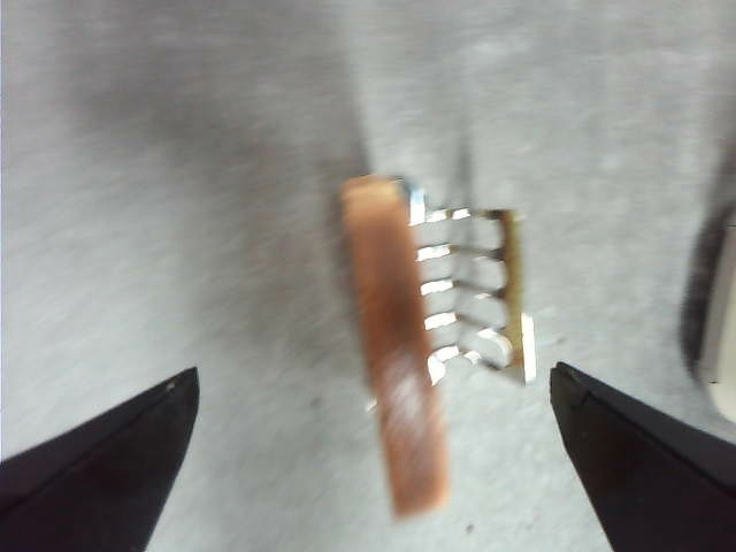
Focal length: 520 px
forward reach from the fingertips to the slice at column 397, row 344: 2 cm.
